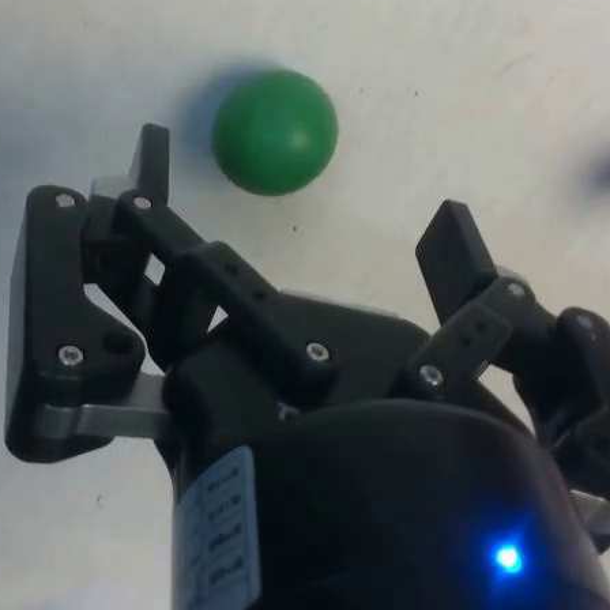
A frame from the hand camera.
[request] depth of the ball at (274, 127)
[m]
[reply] about 0.275m
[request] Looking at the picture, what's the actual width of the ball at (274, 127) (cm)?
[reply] about 4.3cm
